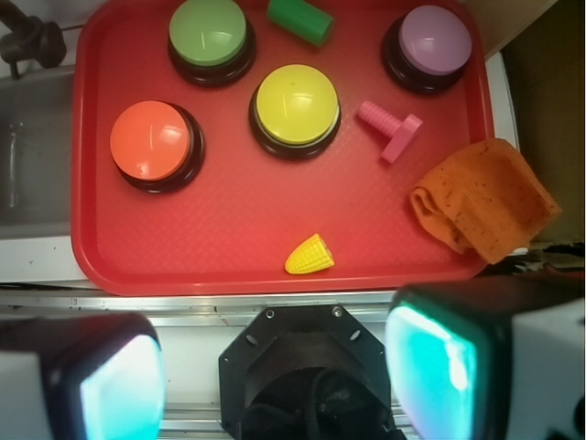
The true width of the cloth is 4 inches.
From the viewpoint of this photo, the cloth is 10 inches away.
